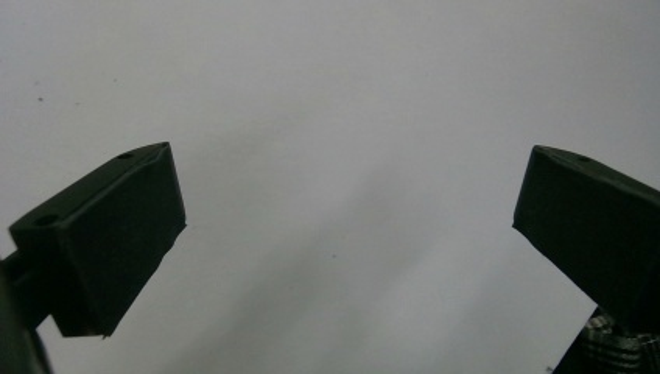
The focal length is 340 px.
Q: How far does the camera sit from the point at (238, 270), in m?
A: 0.152 metres.
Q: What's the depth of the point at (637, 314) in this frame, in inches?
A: 2.4 inches.
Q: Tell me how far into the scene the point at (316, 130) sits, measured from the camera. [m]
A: 0.191 metres.
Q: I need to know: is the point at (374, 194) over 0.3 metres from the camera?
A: Nope.
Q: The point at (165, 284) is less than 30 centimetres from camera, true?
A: Yep.
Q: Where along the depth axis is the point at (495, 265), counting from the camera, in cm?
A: 16.2 centimetres.
